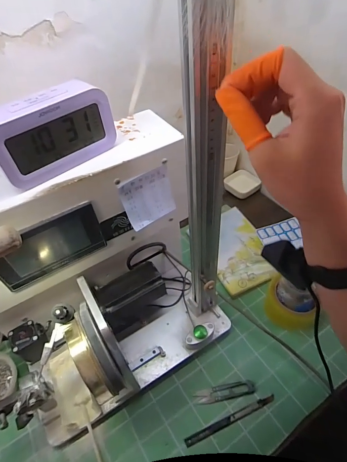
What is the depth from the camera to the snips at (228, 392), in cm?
48.7
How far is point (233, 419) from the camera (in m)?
0.46
